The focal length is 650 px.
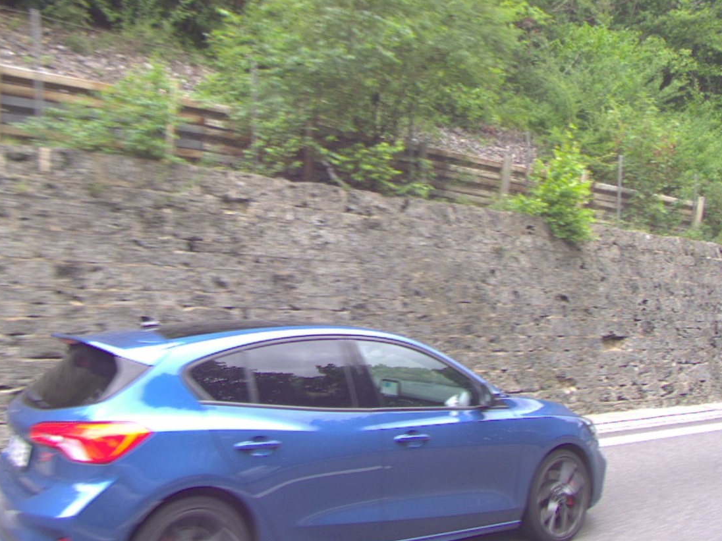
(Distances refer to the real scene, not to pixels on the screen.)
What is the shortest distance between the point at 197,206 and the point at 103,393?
15.3ft

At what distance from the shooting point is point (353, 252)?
27.7 ft

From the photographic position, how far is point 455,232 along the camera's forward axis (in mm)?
9689

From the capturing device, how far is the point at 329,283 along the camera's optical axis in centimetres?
802

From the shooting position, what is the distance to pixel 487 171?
11643 mm

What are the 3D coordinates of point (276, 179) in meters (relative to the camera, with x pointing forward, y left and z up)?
(7.98, 1.05, 1.07)

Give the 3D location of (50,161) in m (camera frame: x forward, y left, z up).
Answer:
(6.38, 3.17, 1.08)

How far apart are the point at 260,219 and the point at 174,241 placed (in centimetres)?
118

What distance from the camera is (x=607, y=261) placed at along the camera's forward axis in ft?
38.8

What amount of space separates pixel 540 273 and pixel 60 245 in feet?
24.0

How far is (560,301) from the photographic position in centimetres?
1071

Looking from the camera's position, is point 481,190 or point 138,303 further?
point 481,190

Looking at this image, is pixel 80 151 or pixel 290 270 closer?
pixel 80 151

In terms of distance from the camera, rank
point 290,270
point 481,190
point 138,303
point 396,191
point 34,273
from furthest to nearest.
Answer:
point 481,190, point 396,191, point 290,270, point 138,303, point 34,273

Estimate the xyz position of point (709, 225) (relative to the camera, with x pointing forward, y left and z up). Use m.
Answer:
(16.18, -7.96, 0.95)

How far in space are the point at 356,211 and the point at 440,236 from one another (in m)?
1.52

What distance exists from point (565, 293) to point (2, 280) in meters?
8.39

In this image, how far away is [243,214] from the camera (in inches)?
297

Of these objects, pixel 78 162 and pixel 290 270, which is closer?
pixel 78 162

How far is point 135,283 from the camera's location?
6560mm

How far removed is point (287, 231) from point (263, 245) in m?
0.39

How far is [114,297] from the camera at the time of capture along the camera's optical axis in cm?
633

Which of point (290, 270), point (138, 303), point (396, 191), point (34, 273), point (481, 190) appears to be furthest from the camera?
point (481, 190)
